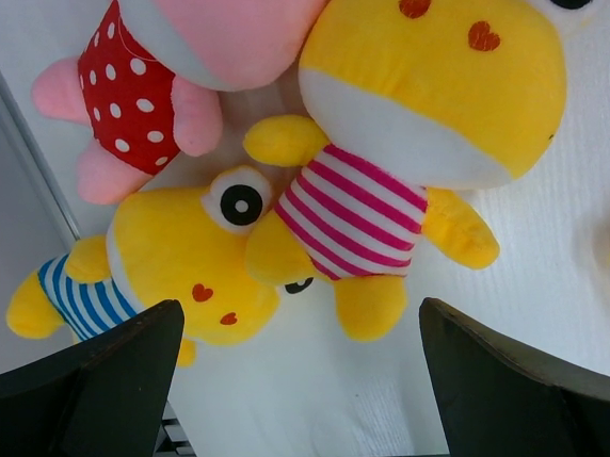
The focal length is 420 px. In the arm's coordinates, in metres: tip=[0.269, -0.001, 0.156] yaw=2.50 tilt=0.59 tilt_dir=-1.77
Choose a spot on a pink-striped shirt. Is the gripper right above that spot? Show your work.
Pink-striped shirt: at (360, 208)
Where the gripper would land: (340, 248)
Offset right in the image ≈ 0.010 m
Offset up in the image ≈ 0.022 m
Image right, in the arm's axes = (cos(yaw), sin(yaw)) = (cos(2.50), sin(2.50)) = (-0.801, 0.598)
Image up, in the arm's axes = (-sin(yaw), cos(yaw)) = (-0.598, -0.801)
Move = offset right * image right + offset up * image up = 0.010 * (-0.801, 0.598) + 0.022 * (-0.598, -0.801) = (-0.021, -0.012) m
New position = tip + move = (0.269, -0.001) + (-0.021, -0.012) = (0.248, -0.013) m
Distance to move = sqrt((-0.021)^2 + (-0.012)^2) = 0.024 m
Lined up (within 0.02 m)? 0.024 >= 0.02, so no
